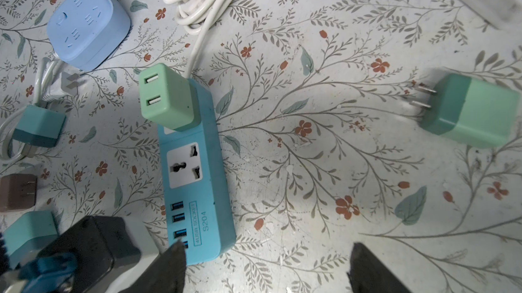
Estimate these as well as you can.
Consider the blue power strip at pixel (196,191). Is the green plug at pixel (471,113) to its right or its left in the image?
Right

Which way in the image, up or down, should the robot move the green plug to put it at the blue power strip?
Down

